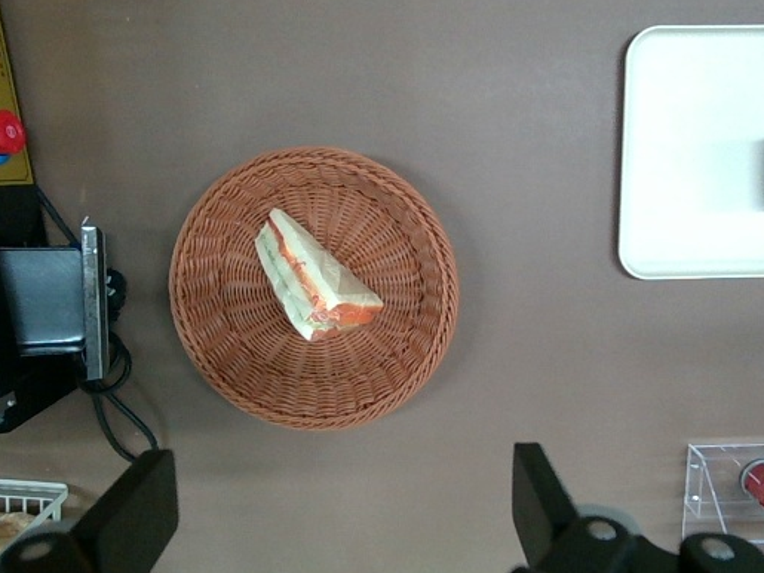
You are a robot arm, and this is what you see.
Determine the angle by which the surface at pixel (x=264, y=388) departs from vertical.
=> 37°
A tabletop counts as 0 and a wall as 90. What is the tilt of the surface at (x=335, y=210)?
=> 2°
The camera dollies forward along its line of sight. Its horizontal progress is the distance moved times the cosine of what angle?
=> 77°
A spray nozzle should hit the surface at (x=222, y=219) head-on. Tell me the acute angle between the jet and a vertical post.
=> 56°
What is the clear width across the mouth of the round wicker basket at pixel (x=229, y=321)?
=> 10.8in
